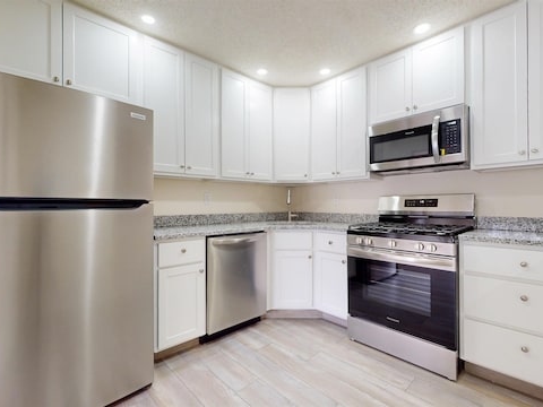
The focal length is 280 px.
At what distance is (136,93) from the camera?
2.18m

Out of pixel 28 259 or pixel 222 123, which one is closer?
pixel 28 259

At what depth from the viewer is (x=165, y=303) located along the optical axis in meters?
2.05

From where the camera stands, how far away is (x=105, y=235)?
1.57 m

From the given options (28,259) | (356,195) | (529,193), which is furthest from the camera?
(356,195)

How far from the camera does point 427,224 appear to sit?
7.98 feet

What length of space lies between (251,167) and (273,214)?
0.85m

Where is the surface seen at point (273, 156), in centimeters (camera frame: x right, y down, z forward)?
(2, -54, 317)

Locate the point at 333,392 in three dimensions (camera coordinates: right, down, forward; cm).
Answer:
(39, 118, 171)

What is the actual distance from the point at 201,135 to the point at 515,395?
9.63 ft

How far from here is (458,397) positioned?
1648 millimetres

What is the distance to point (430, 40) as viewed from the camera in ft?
7.29

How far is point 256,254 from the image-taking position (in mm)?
2613

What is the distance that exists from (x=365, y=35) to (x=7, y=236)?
105 inches

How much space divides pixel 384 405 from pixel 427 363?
1.77 ft

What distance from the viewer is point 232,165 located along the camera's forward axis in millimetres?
2818

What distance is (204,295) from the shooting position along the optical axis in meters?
2.27

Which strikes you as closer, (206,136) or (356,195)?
(206,136)

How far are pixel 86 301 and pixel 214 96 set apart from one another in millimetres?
1990

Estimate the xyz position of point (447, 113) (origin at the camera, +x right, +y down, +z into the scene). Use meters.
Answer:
(1.35, -0.69, 2.09)

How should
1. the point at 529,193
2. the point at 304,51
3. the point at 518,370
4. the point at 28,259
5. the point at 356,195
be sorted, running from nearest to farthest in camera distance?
1. the point at 28,259
2. the point at 518,370
3. the point at 529,193
4. the point at 304,51
5. the point at 356,195

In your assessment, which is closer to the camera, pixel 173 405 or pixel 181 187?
pixel 173 405

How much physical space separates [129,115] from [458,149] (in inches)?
90.0
